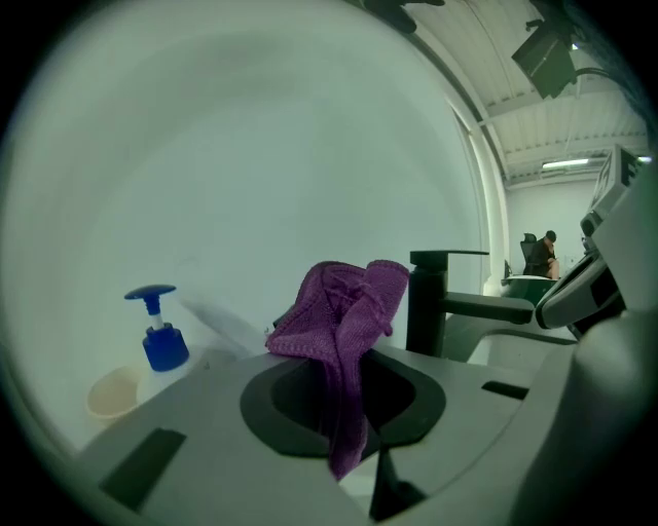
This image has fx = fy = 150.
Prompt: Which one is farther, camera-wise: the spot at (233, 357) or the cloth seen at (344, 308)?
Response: the spot at (233, 357)

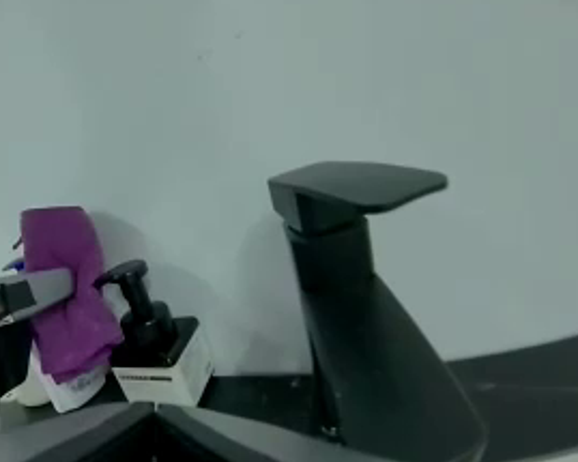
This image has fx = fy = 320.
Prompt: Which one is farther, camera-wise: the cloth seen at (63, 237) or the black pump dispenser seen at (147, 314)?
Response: the black pump dispenser

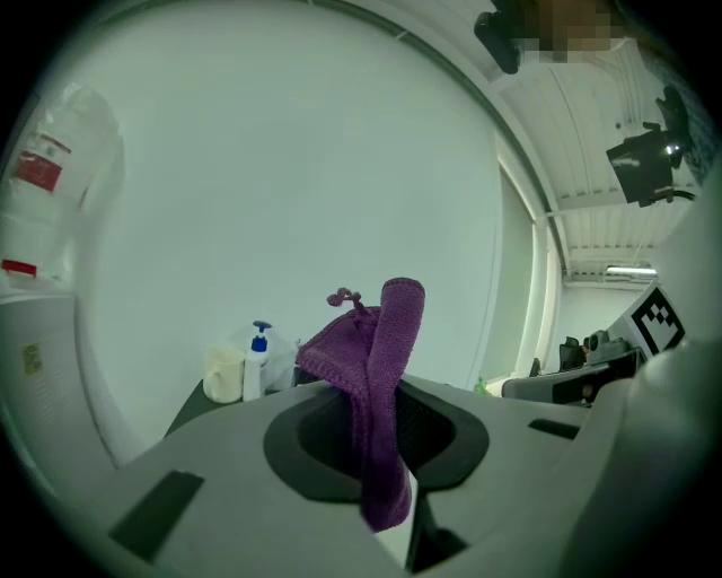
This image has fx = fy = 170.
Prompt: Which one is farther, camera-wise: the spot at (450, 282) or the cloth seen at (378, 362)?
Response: the spot at (450, 282)

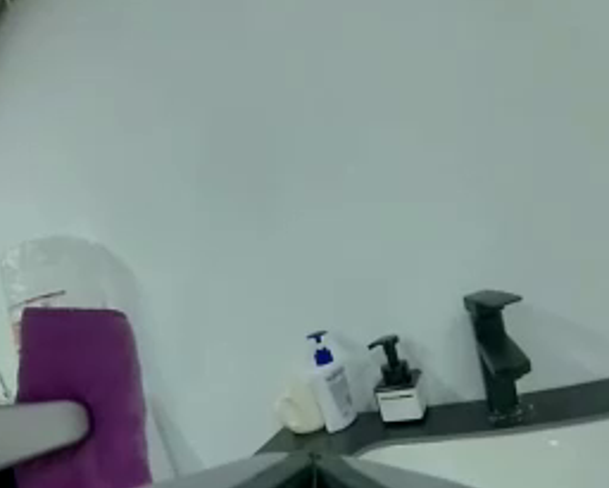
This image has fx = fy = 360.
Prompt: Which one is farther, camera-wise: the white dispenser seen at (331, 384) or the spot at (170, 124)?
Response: the spot at (170, 124)

